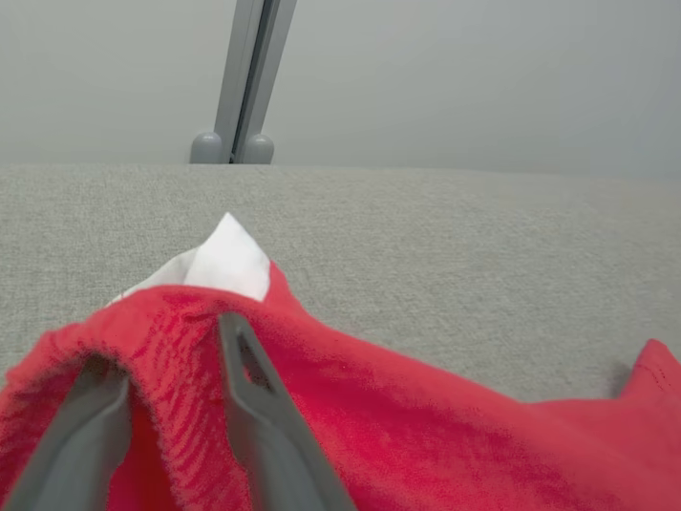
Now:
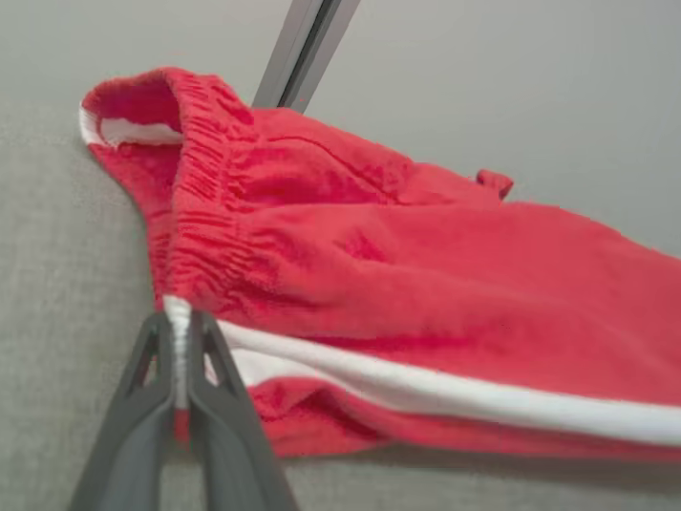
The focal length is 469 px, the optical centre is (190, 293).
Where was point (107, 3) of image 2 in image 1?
[63, 46]
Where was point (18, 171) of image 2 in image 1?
[23, 230]
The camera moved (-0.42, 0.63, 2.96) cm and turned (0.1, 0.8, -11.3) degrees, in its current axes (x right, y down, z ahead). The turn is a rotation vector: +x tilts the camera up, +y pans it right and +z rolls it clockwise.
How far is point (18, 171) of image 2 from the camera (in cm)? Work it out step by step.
Same point in image 1: (23, 230)
Lens distortion: small
Corrected for the turn = (23, 230) rotated by (-0.1, -0.8, 11.3) degrees = (31, 198)
Shift in y = 198 - 171 = 27 px
Pixels from centre = 198 - 293 = -95 px
Depth = (focal length × move down - pixels from centre × move ahead) / shift = (469 × 0.63 - (-95) × 2.96) / 27 = (295.47 - (-281.2)) / 27 = 576.67 / 27 = 21.4 cm
